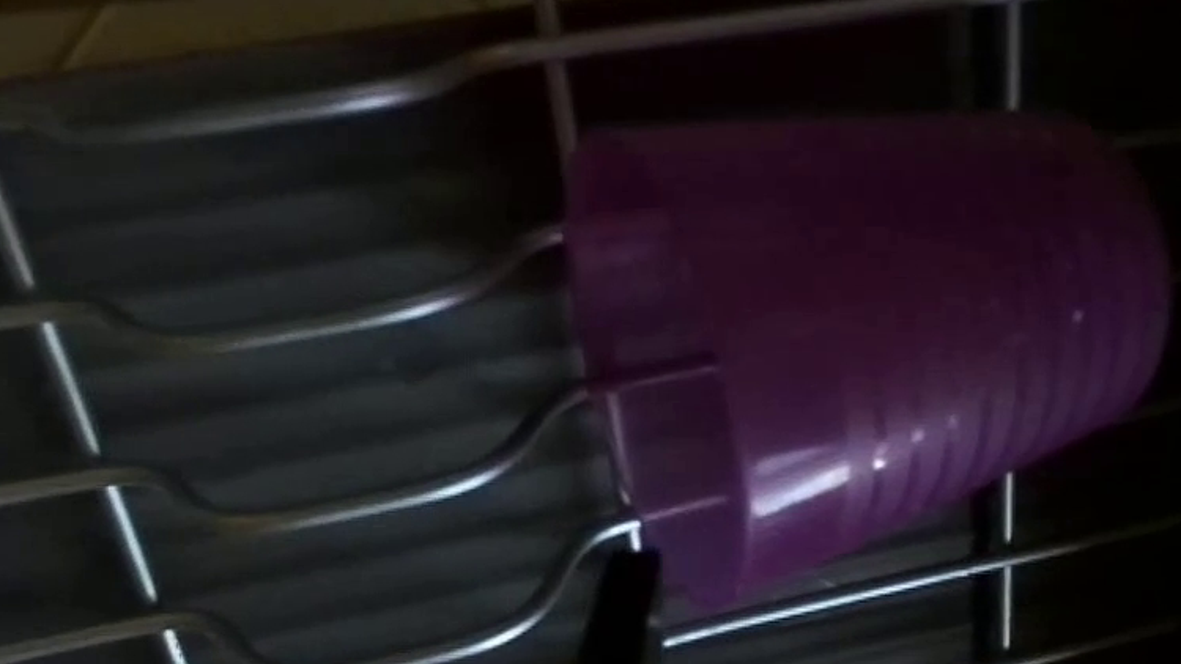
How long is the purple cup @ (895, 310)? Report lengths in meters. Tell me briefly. My estimate is 0.10 m.
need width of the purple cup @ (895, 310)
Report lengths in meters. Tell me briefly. Maybe 0.06 m.
